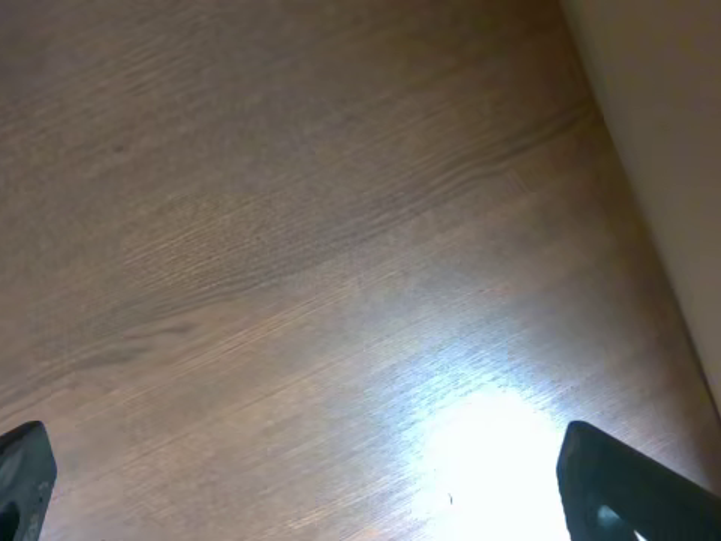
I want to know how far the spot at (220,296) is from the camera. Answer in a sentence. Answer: From the lens, the spot at (220,296) is about 14.5 in away.
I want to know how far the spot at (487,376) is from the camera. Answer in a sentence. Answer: From the lens, the spot at (487,376) is about 16.7 in away.
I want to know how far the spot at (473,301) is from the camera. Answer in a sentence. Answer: From the lens, the spot at (473,301) is about 16.3 in away.
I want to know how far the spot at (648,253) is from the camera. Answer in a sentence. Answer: From the lens, the spot at (648,253) is about 17.5 in away.
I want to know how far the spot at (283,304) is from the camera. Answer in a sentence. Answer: From the lens, the spot at (283,304) is about 15.0 in away.
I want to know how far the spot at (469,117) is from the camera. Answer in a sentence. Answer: From the lens, the spot at (469,117) is about 15.7 in away.
